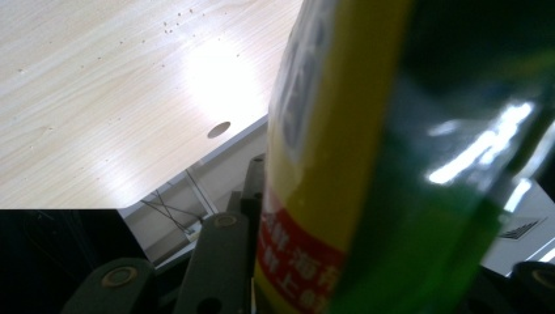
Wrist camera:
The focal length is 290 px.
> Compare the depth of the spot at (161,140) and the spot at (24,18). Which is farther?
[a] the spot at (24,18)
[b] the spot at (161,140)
[b]
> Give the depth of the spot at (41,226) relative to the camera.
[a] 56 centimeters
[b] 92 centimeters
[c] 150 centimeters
[b]
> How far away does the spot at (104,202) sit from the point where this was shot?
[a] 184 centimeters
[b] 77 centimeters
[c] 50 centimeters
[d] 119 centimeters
[c]
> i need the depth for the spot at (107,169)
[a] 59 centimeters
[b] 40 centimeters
[b]
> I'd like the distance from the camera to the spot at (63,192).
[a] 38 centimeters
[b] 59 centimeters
[a]
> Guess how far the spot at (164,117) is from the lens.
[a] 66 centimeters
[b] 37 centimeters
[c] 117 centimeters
[b]
